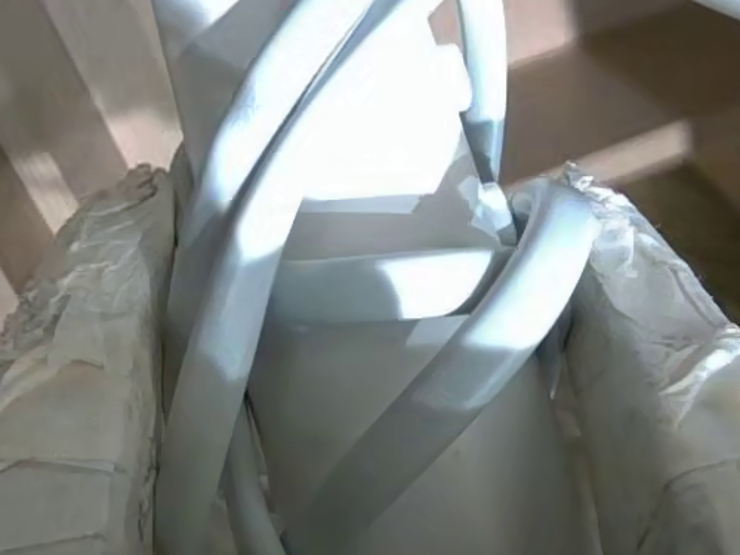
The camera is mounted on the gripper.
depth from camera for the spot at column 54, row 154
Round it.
~43 centimeters

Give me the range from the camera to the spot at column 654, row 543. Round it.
~9 centimeters

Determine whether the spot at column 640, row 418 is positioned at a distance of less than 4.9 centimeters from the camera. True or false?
false

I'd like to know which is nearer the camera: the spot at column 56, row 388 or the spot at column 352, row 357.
the spot at column 56, row 388

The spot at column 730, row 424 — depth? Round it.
~9 centimeters

